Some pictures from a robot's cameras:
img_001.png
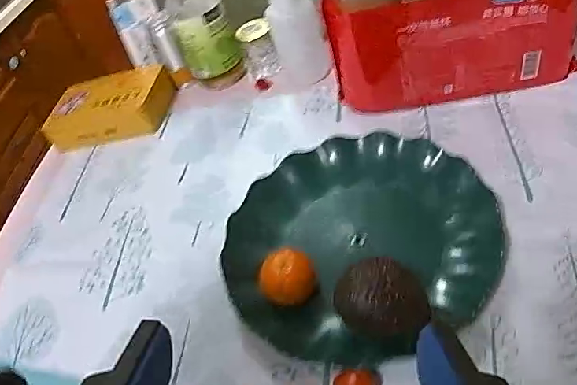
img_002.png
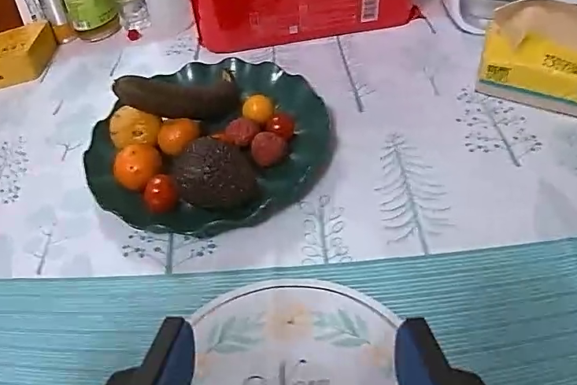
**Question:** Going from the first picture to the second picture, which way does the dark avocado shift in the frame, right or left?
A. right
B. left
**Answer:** B

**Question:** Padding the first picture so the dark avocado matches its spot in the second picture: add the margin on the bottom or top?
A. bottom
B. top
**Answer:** A

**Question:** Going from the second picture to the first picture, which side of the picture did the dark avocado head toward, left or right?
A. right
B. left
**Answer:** A

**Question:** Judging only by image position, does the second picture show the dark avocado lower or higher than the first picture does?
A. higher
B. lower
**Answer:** A

